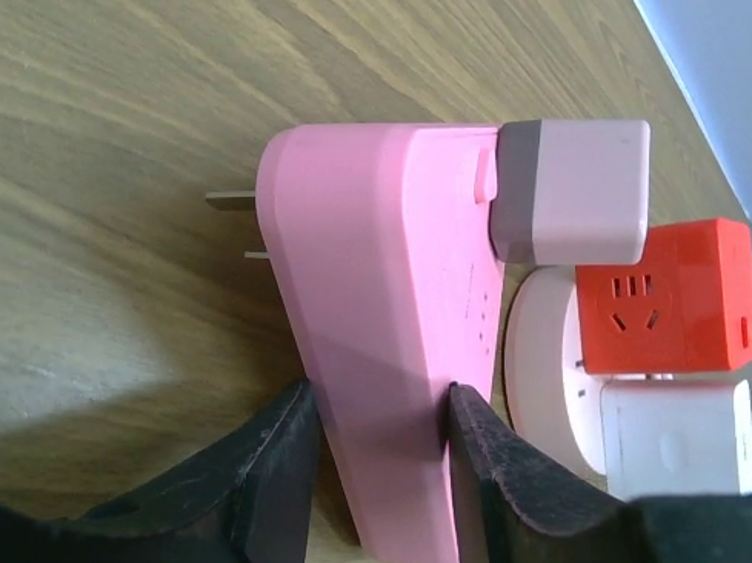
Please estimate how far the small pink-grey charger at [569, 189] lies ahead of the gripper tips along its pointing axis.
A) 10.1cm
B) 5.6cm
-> B
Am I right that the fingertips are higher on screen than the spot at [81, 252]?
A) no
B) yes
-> A
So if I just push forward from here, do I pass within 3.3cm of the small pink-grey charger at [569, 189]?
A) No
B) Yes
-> A
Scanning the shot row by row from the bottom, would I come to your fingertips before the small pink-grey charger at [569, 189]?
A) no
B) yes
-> B
